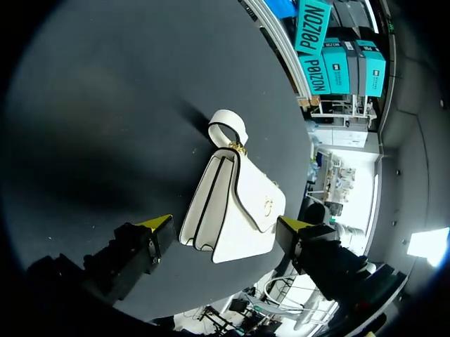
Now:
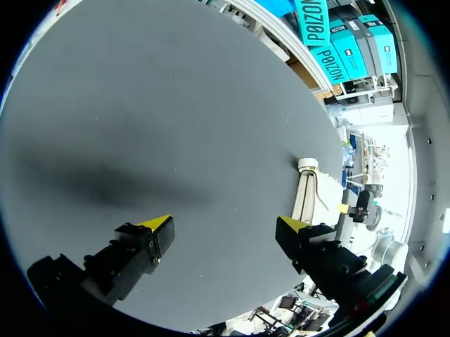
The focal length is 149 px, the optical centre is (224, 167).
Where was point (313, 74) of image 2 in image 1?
[295, 79]
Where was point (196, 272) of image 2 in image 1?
hidden
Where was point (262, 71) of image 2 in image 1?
[249, 45]
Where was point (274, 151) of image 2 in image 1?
[245, 112]
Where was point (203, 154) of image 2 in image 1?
[172, 78]
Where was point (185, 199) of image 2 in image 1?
[136, 116]
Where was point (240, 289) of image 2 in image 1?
[187, 275]
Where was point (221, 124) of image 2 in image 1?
[198, 62]
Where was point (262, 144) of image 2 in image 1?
[234, 99]
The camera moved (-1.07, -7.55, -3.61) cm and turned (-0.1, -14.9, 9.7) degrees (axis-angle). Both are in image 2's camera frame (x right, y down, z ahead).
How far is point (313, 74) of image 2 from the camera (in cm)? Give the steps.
In image 1: (295, 79)
Lens distortion: too large to triangulate
Estimated depth ~ 65.0 cm
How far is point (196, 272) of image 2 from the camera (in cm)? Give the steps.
In image 1: hidden, so can't triangulate
Estimated depth ~ 17.7 cm
